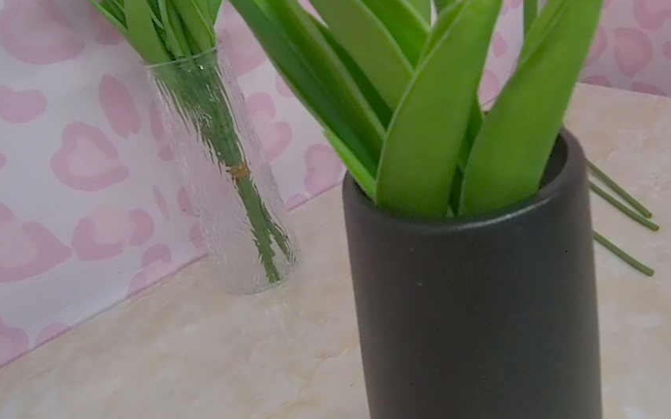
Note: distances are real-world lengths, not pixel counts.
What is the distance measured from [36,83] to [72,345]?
0.217 m

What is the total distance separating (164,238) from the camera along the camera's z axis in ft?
1.938

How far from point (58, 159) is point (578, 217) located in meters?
0.501

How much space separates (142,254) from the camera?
0.584 metres

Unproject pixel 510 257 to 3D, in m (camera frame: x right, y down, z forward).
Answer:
(0.043, 0.011, 0.124)

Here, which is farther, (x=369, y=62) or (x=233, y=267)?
(x=233, y=267)

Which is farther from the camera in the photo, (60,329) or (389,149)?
(60,329)

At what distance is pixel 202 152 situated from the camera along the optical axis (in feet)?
1.511

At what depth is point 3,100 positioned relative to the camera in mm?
490

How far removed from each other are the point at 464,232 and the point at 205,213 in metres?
0.387

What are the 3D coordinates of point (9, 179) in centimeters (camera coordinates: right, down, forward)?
(-28.2, -2.1, 50.6)

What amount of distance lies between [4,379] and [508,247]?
0.502 metres

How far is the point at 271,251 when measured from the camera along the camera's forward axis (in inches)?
19.61

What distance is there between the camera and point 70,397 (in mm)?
445

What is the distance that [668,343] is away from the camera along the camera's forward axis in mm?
332

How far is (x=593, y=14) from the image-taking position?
0.348 feet

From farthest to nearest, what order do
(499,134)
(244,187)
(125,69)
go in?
(125,69) > (244,187) > (499,134)

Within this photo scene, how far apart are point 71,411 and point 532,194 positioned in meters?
0.422

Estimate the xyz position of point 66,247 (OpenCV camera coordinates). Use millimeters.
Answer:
(-254, 37, 544)

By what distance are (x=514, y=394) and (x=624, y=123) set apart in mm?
573

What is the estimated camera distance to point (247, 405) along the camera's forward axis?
0.387 metres

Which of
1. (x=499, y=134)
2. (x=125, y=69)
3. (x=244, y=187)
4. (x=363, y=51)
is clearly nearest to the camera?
(x=499, y=134)

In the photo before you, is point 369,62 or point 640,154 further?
point 640,154
